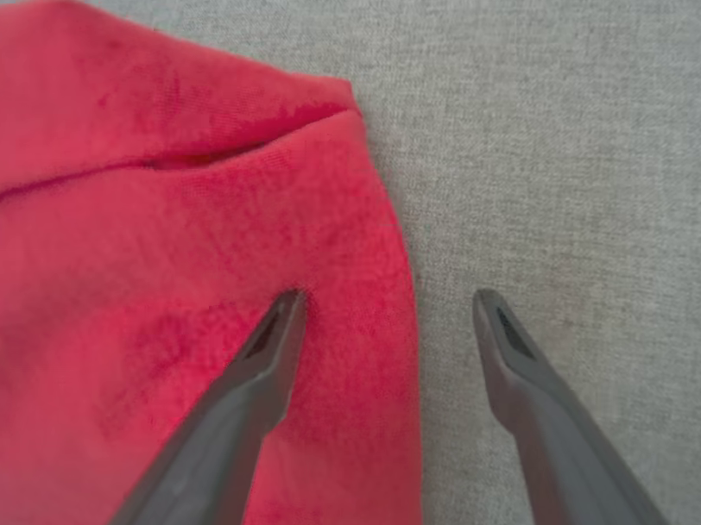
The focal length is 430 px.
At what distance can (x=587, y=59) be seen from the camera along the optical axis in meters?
0.105

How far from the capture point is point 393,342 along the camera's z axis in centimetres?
10.6

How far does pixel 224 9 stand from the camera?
0.508ft

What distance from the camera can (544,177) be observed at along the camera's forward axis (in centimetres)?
10.4

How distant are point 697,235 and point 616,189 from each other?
0.021 m

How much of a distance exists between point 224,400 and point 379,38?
111mm

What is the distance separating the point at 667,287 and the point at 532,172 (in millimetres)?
43

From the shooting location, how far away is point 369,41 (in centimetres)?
13.0

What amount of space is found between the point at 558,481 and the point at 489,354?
29 millimetres

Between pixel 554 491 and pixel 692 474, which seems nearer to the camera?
pixel 554 491

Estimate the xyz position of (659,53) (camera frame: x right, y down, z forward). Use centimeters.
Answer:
(7.9, -5.4, 9.8)

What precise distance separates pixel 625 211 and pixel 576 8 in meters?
0.060

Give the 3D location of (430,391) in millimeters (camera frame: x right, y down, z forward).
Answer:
(21, 34, 110)

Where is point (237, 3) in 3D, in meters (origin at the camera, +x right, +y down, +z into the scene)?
(-0.040, -0.092, 0.153)

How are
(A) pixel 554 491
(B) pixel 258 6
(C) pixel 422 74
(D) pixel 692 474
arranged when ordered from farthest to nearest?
(B) pixel 258 6
(C) pixel 422 74
(D) pixel 692 474
(A) pixel 554 491

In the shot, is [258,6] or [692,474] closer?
[692,474]

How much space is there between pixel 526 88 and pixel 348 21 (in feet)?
0.202

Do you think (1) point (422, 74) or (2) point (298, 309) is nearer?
(2) point (298, 309)

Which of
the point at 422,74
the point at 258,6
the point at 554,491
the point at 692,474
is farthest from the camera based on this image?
the point at 258,6

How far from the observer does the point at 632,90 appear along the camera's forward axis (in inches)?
3.90

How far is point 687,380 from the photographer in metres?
0.088

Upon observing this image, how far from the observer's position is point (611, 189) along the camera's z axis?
9.8 centimetres

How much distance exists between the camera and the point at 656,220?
0.307ft
